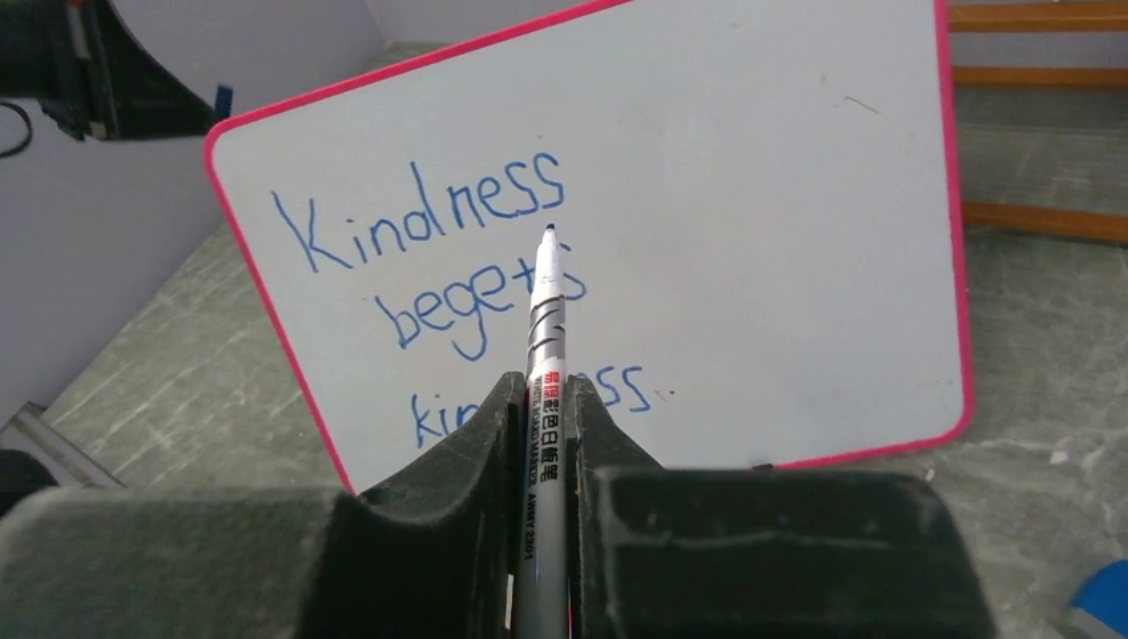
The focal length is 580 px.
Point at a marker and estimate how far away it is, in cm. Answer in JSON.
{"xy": [542, 549], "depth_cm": 10.0}
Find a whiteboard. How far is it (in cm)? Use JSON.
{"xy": [718, 132], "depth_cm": 31.0}
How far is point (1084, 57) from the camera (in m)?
0.507
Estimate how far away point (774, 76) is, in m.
0.300
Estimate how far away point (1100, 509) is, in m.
0.339
